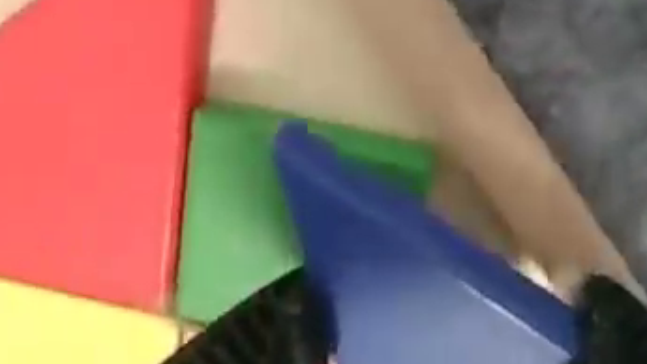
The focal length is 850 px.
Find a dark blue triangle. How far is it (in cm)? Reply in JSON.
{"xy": [426, 312], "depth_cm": 11.5}
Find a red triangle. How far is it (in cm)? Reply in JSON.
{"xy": [42, 145], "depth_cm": 13.7}
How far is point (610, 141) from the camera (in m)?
0.13
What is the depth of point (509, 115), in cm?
12.3
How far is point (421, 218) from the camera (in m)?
0.11
